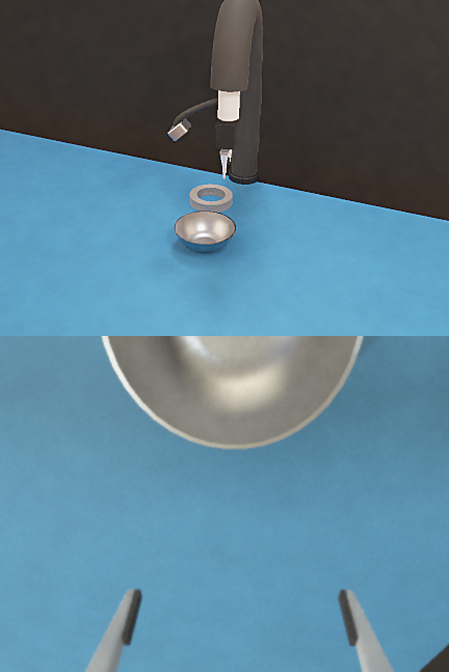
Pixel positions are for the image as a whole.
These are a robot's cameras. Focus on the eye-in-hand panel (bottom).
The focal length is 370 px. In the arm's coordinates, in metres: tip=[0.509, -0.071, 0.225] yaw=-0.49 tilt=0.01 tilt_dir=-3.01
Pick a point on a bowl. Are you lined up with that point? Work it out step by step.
Bowl: pixel (232, 360)
Spot straight below the gripper: (244, 385)
Gap right in the image ≈ -0.008 m
Gap up in the image ≈ 0.015 m
Image right, in the arm's axes = (cos(yaw), sin(yaw)) = (cos(-0.49), sin(-0.49)) = (0.882, -0.471)
Image up, in the arm's axes = (-sin(yaw), cos(yaw)) = (0.471, 0.882)
Move = gap right · image right + gap up · image up = -0.008 · (0.882, -0.471) + 0.015 · (0.471, 0.882) = (0.000, 0.017) m
Target = tip + move = (0.509, -0.071) + (0.000, 0.017) = (0.509, -0.054) m
Distance to move = √(0.000² + 0.017²) = 0.017 m
Lined up (within 0.02 m)? 0.017 < 0.02, so yes
